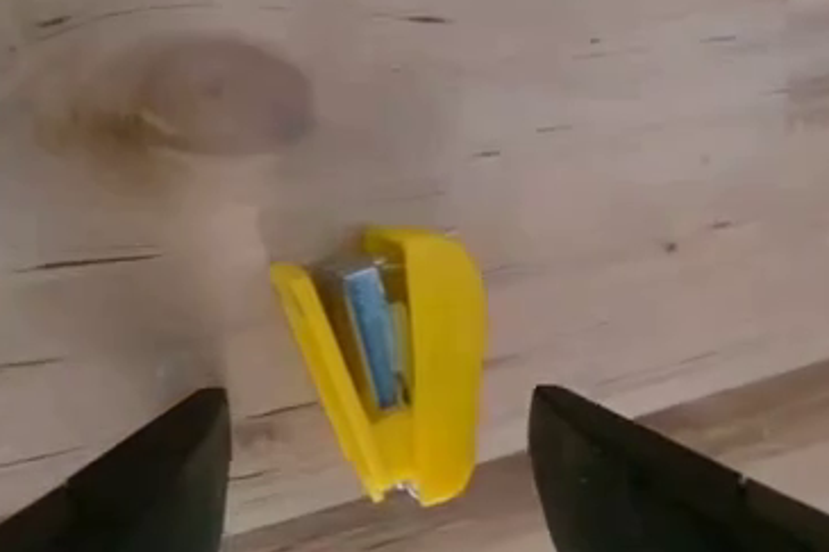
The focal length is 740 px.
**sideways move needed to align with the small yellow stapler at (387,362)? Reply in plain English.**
0.1 cm to the left, more or less.

